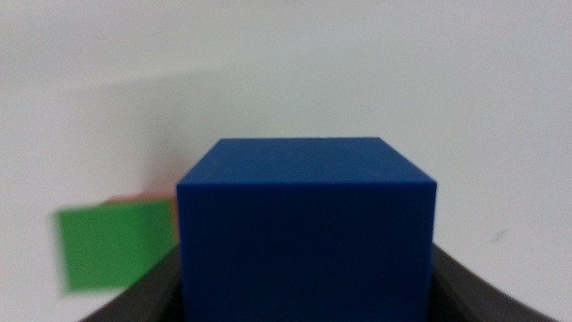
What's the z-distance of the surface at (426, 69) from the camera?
303 mm.
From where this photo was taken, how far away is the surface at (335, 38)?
312 mm.
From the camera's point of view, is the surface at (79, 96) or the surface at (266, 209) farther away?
The surface at (79, 96).
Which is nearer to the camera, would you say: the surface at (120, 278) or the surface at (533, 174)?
The surface at (120, 278).
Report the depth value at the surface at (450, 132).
298 mm.
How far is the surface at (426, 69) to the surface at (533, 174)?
106 mm.
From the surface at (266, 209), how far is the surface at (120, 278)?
162 mm.
